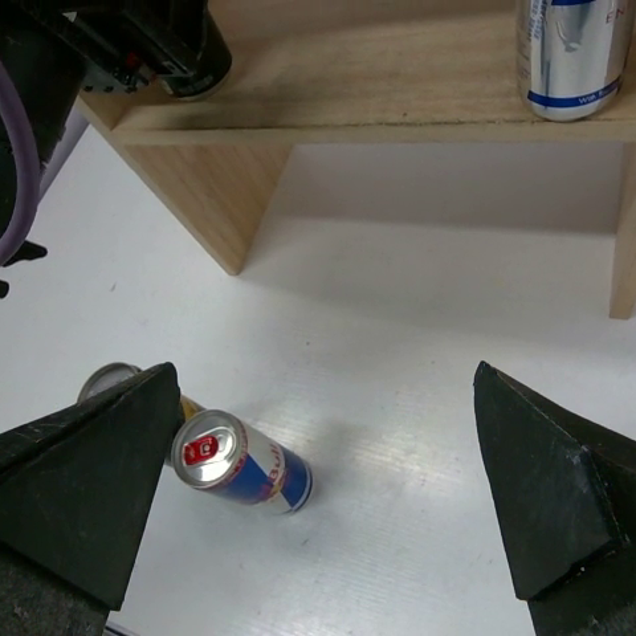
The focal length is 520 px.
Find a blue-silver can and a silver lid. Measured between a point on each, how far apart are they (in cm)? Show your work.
Blue-silver can: pixel (574, 43), depth ≈ 23.1 cm
Silver lid: pixel (208, 444), depth ≈ 34.0 cm
Gap across the image ≈ 28.2 cm
Depth gap = 34.0 - 23.1 = 10.9 cm
Total distance = sqrt(gap across the image^2 + depth gap^2) = sqrt(28.2^2 + 10.9^2) = 30.2 cm
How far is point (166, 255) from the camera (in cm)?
62.4
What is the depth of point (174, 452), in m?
0.34
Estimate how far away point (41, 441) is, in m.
0.09
